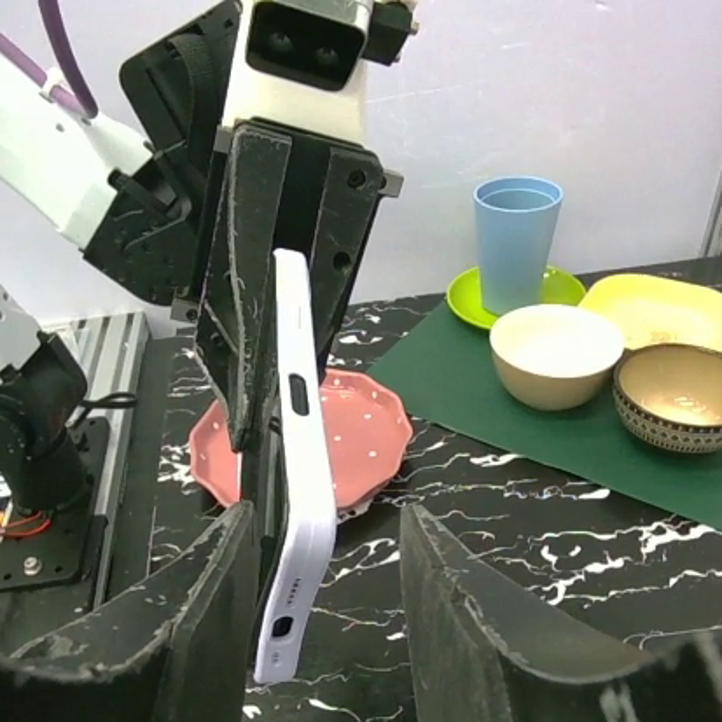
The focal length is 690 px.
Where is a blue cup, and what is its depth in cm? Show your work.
Location: (516, 208)
Endpoints: (477, 248), (551, 243)
Apparent size = √((551 − 477)² + (248 − 243)²) = 74 px
Real size ≈ 7.3 cm
Depth = focal length × real size ÷ apparent size = 690 × 7.3 ÷ 74 = 68.1 cm
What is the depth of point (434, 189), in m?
0.78
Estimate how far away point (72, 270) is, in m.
0.80
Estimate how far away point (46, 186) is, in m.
0.37
